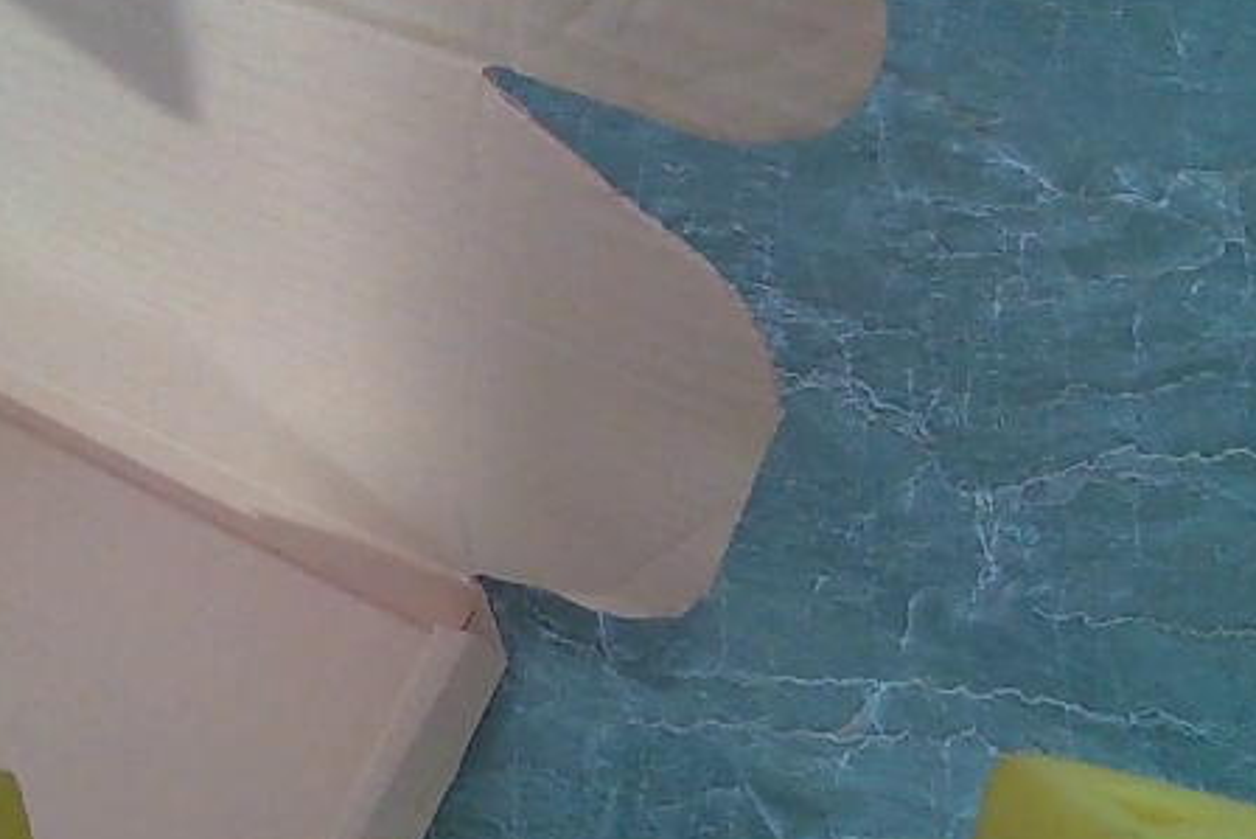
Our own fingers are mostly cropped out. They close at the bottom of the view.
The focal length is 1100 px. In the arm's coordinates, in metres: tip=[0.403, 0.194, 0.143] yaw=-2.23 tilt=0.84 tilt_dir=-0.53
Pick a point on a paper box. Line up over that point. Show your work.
Paper box: pixel (248, 340)
Spot straight below the gripper: (588, 825)
Gap right in the image ≈ -0.044 m
Gap up in the image ≈ 0.067 m
Image right, in the arm's axes = (cos(yaw), sin(yaw)) = (cos(-2.23), sin(-2.23)) = (-0.612, -0.790)
Image up, in the arm's axes = (-sin(yaw), cos(yaw)) = (0.790, -0.612)
Move = gap right * image right + gap up * image up = -0.044 * (-0.612, -0.790) + 0.067 * (0.790, -0.612) = (0.080, -0.006) m
Goal = tip + move = (0.403, 0.194) + (0.080, -0.006) = (0.483, 0.188) m
Distance to move = sqrt(0.080^2 + (-0.006)^2) = 0.080 m
Already lined up (within 0.02 m)? 0.080 >= 0.02, so no
